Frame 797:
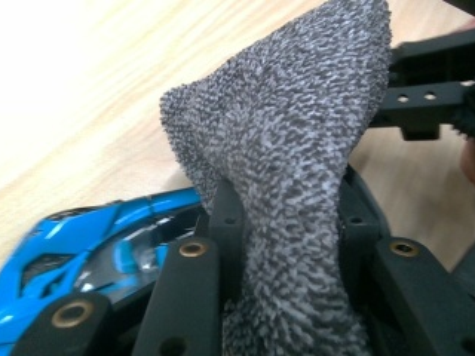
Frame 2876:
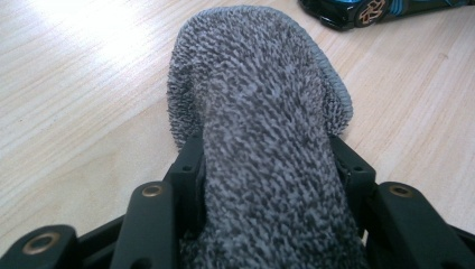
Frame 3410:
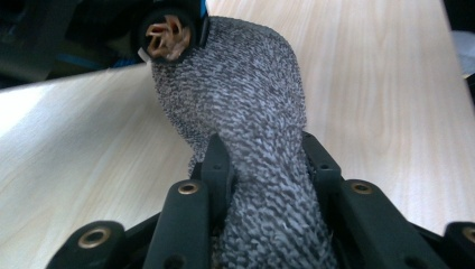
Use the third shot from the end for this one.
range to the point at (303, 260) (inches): 2.5
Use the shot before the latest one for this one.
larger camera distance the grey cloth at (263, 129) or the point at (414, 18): point at (414, 18)
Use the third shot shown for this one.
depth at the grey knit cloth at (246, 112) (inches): 3.1
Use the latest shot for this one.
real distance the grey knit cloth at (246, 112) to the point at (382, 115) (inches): 5.6
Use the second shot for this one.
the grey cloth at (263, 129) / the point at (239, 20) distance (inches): 1.8
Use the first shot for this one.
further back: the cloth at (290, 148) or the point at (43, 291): point at (43, 291)
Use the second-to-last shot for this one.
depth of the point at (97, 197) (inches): 4.2
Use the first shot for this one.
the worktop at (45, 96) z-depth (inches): 7.0
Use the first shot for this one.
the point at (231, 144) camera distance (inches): 3.5
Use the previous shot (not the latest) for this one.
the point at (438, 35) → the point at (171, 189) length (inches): 7.6
